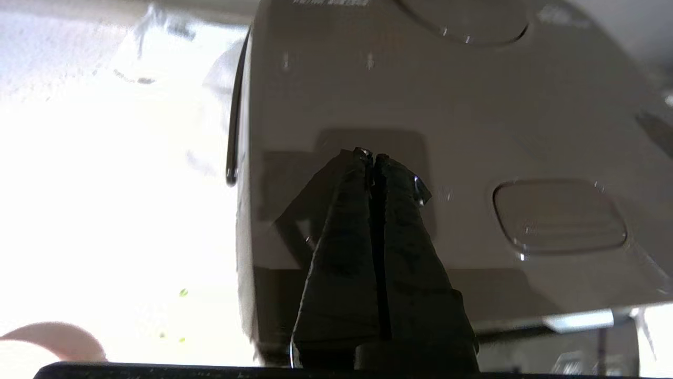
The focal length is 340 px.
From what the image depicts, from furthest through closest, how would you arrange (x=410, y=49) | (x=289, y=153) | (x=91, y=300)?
(x=91, y=300), (x=410, y=49), (x=289, y=153)

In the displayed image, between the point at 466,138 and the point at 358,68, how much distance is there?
73mm

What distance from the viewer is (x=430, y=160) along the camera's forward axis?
0.588 ft

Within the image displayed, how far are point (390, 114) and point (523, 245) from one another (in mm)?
95

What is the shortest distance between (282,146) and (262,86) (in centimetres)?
3.9

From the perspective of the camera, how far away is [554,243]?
170 mm

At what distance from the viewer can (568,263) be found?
166 mm

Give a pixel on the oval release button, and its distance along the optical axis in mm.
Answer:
[560, 216], 179 mm

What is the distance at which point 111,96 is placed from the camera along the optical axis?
1.279 feet

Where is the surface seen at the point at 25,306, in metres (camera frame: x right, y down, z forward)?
(-0.289, 0.103, 0.317)

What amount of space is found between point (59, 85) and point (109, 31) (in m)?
0.088

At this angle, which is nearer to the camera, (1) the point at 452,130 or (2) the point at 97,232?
(1) the point at 452,130

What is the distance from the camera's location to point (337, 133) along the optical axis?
0.569 ft

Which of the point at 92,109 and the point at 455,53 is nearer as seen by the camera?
the point at 455,53

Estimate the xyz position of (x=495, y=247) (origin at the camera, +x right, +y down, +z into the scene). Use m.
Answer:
(0.075, 0.025, 0.164)

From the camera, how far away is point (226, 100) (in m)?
0.410

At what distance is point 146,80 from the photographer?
39.8cm

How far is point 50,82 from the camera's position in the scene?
0.380m
